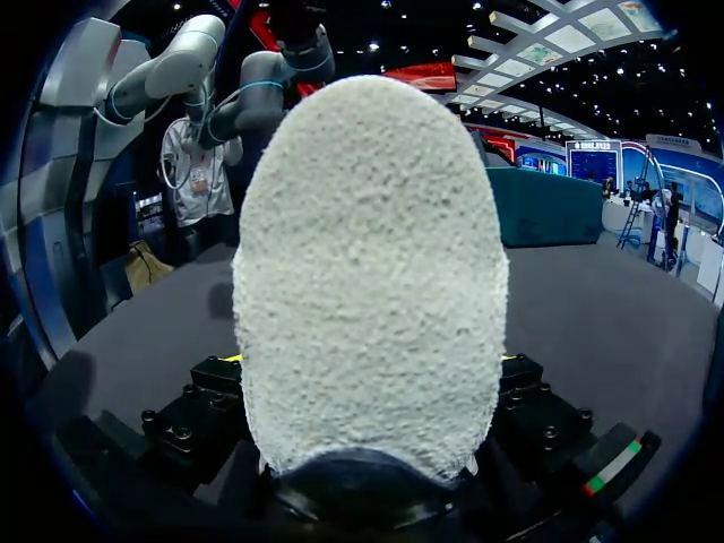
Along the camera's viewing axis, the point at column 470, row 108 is 5590 mm out.
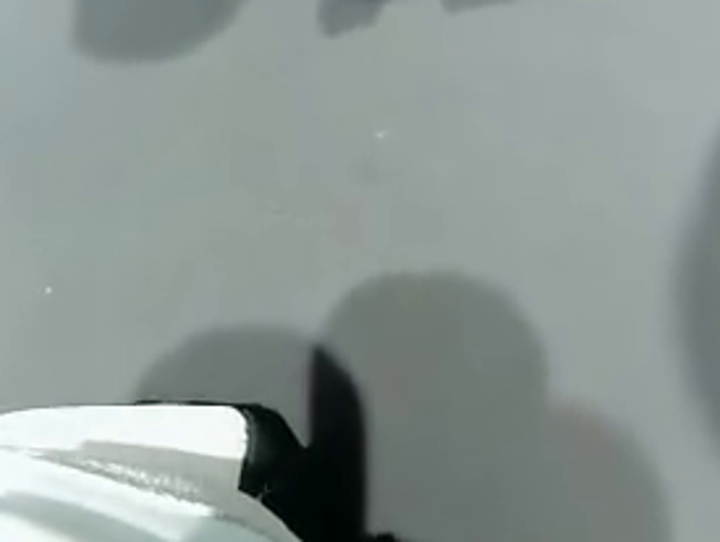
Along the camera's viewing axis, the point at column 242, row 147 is 179 mm out.
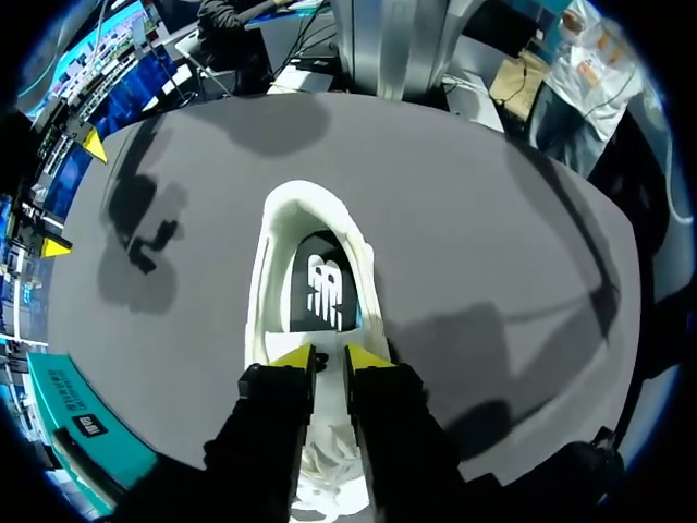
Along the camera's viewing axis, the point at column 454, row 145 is 265 mm out.
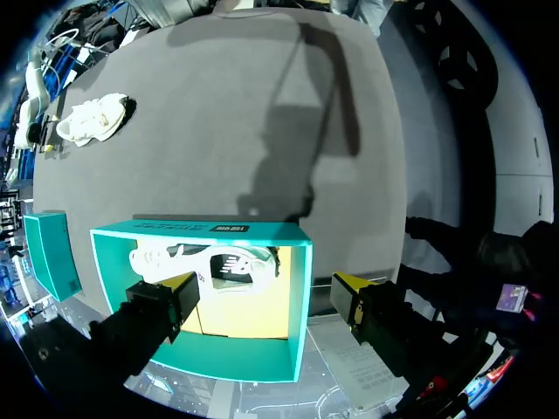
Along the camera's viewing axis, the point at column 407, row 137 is 1093 mm out.
